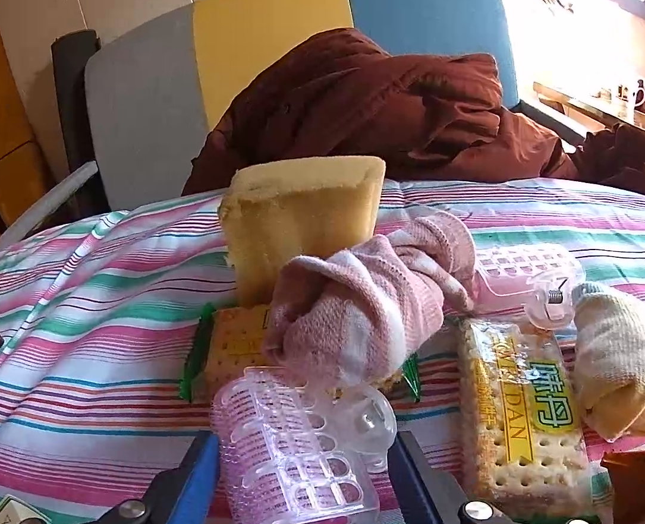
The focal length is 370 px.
From where the picture was taken, the point at [267, 247] is about 17 cm away.
The point at [307, 335] and the point at [270, 27] are 86 cm apart.
The depth of the point at [270, 27] is 73 cm.
The distance from the camera to the point at [395, 184] is 32 cm.
